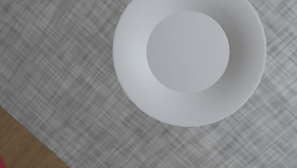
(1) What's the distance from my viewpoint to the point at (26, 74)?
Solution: approximately 38.2 centimetres
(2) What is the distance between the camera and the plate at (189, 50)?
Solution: approximately 33.6 centimetres
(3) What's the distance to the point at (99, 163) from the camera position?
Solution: approximately 39.5 centimetres
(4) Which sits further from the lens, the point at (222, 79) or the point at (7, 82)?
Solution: the point at (7, 82)
